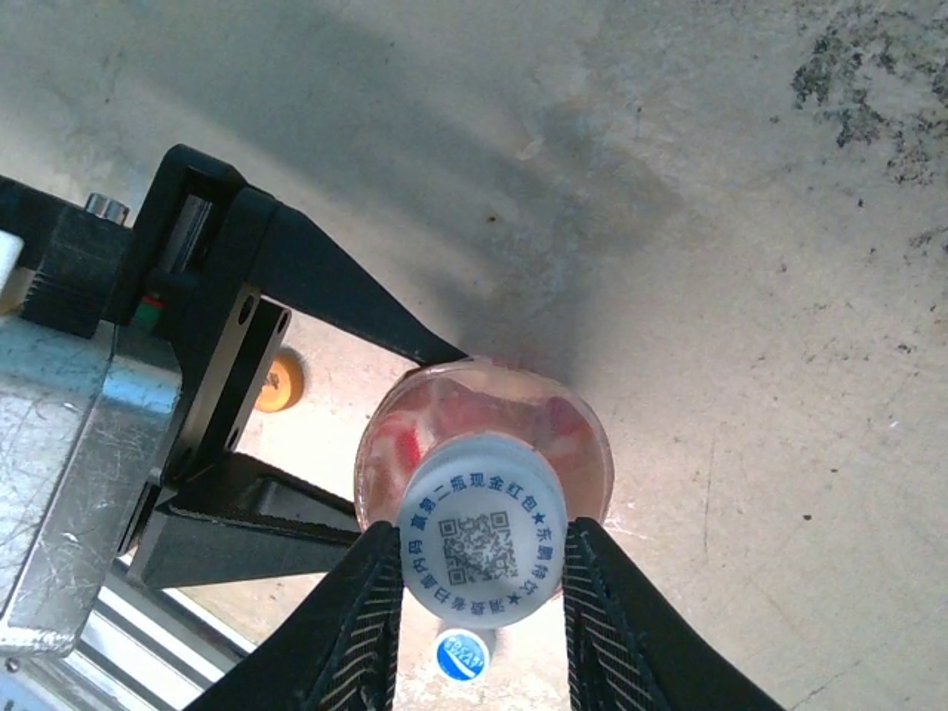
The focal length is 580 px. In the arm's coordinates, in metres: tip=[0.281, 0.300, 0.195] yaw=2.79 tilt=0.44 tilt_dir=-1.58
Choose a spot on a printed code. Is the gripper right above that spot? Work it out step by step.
Printed code: pixel (479, 544)
Where the gripper would land: (483, 549)
Gap right in the picture ≈ -0.001 m
Gap up in the picture ≈ 0.001 m
Picture right, in the arm's axes = (cos(yaw), sin(yaw)) = (cos(2.79), sin(2.79)) = (-0.939, 0.344)
Picture up, in the arm's axes = (-sin(yaw), cos(yaw)) = (-0.344, -0.939)
Move = gap right * picture right + gap up * picture up = -0.001 * (-0.939, 0.344) + 0.001 * (-0.344, -0.939) = (0.001, -0.001) m
Goal = tip + move = (0.281, 0.300) + (0.001, -0.001) = (0.282, 0.299) m
Length of the move = sqrt(0.001^2 + (-0.001)^2) = 0.001 m
Lined up (within 0.02 m)? 0.001 < 0.02, so yes
